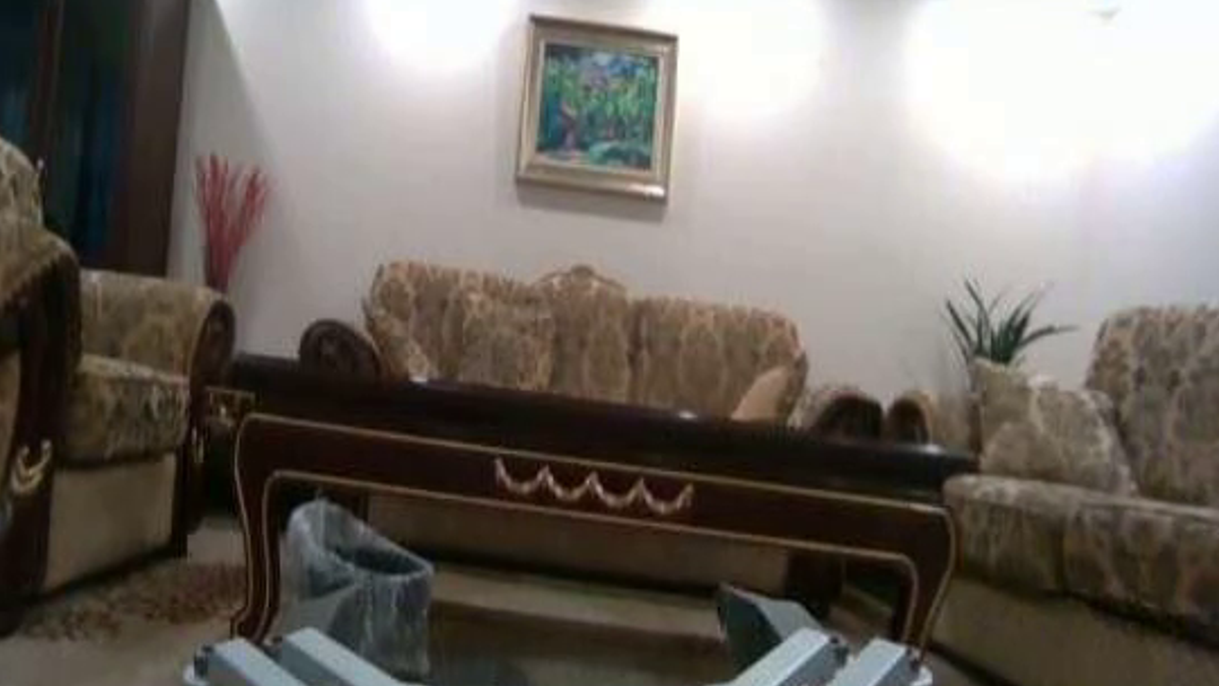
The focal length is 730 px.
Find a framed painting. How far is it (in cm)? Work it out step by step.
Location: (597, 127)
Opposite edges: (525, 101), (673, 115)
Span in the image = sqrt((673 - 525)^2 + (115 - 101)^2) = 149 px
Actual span ≈ 75.7 cm
Distance = focal length * actual span / span in the image = 730 * 75.7 / 149 = 370.9 cm
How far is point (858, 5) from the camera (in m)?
3.700
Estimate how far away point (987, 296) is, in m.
3.622
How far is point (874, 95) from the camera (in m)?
3.684
